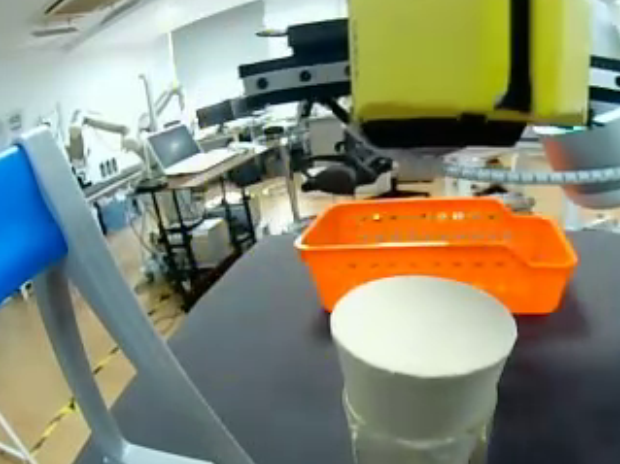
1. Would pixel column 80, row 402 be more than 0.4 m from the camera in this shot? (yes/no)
No.
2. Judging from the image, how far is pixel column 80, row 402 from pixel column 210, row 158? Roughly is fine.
Straight line: 2.1 m.
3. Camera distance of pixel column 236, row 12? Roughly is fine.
5.3 m from the camera.
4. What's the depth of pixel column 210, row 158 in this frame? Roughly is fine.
2.2 m, roughly.
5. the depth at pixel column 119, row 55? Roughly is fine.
Its depth is about 5.0 m.
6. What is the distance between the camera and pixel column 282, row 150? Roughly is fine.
It's roughly 2.5 m from the lens.
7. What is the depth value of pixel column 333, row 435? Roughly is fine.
That's 0.3 m.
